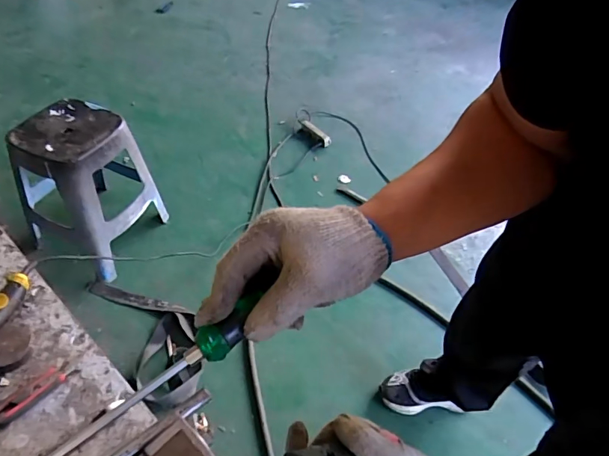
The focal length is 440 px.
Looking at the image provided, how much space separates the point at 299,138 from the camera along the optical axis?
6.842 ft

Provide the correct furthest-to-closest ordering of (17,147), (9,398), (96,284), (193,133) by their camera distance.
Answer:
(193,133) > (96,284) > (17,147) > (9,398)

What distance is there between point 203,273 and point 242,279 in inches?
48.94

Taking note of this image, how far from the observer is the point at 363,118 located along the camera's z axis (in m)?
2.243

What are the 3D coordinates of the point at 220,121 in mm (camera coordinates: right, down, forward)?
(-423, -537, 2158)

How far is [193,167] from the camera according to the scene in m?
1.915

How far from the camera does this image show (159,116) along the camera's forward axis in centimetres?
215.2

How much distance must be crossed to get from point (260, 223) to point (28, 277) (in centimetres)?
71.1

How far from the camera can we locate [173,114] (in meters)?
2.173

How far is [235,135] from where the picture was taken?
6.864ft

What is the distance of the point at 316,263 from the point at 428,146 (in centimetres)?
198.9

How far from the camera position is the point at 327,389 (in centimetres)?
130.6

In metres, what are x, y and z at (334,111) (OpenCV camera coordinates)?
(0.150, -0.610, 2.278)

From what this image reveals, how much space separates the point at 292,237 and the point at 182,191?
1531 mm

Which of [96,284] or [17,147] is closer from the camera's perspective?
[17,147]

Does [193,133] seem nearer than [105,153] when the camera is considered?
No

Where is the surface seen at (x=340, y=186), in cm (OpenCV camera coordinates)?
(15.3, -18.1, 189.6)

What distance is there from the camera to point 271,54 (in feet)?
8.501

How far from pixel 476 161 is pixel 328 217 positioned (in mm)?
141

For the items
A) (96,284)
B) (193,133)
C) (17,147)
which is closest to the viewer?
(17,147)

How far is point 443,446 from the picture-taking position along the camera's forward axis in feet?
4.087

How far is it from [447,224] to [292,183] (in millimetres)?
1509

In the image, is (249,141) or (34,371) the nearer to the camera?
(34,371)
